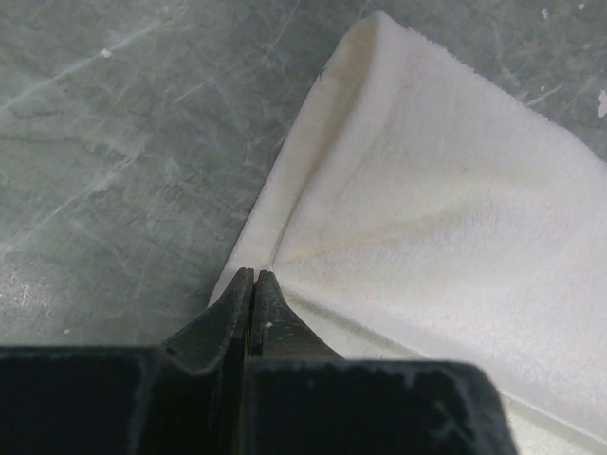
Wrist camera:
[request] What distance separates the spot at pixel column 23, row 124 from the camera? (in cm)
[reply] 12.7cm
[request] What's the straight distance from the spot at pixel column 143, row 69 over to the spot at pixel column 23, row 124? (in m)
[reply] 0.043m
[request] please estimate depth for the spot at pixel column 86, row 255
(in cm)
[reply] 14.3cm
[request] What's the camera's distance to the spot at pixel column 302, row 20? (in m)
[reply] 0.155m
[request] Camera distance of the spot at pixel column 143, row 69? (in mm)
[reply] 138mm
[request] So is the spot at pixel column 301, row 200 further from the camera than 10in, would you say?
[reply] Nope
